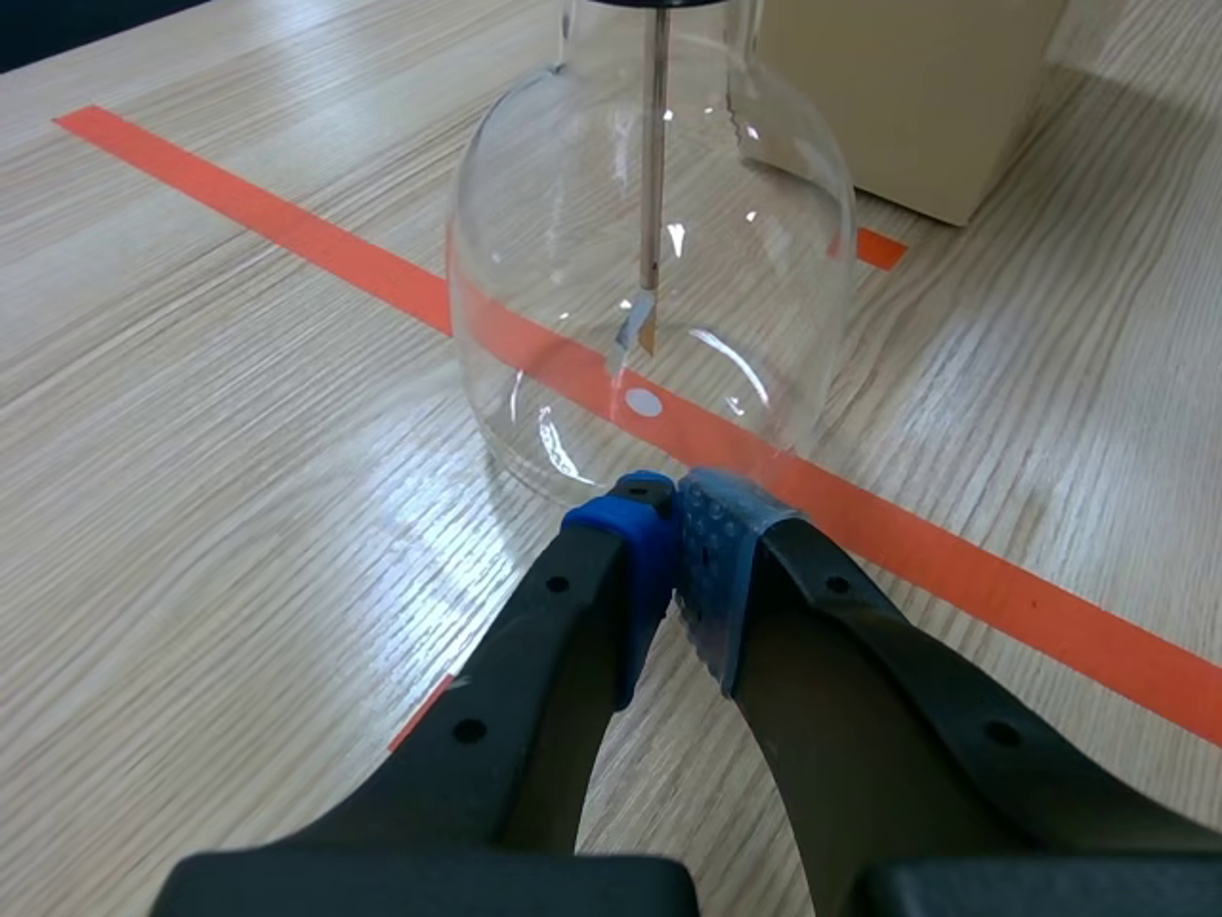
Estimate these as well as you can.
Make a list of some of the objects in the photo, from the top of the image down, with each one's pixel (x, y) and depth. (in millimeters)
beige box: [927, 104]; 252 mm
clear glass jar: [758, 230]; 147 mm
red tape strip: [873, 249]; 269 mm
red tape strip: [1148, 669]; 170 mm

